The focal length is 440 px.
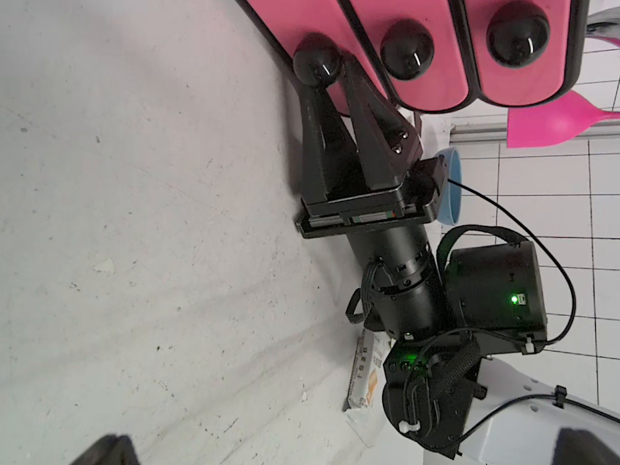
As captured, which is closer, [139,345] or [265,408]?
[139,345]

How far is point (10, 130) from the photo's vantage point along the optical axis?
0.150 metres

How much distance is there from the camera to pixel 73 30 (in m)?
0.167

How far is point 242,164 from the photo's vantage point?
270 mm

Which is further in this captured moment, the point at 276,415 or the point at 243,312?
the point at 276,415

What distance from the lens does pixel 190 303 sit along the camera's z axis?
23.8 cm

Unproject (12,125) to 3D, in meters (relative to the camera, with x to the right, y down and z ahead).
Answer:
(-0.100, -0.034, 0.151)

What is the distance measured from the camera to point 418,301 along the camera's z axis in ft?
1.079

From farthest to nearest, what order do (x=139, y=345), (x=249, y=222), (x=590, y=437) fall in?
(x=249, y=222) > (x=139, y=345) > (x=590, y=437)

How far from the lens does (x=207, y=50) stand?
23.2 centimetres

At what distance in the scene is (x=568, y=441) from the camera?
0.090m

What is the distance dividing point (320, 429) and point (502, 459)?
153 mm

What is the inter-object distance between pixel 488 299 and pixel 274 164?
175 mm

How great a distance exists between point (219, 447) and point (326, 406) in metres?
0.161

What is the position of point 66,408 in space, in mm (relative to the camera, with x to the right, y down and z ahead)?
(-93, 63, 178)

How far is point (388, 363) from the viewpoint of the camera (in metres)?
0.343

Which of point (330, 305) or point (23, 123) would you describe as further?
point (330, 305)

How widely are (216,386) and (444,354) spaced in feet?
0.538

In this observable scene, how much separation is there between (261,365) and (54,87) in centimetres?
20.5

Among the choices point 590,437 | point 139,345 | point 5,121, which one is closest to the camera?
point 590,437

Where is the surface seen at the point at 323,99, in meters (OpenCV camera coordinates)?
(0.009, -0.080, 0.275)

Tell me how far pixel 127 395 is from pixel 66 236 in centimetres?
7.4

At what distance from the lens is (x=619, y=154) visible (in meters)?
0.817
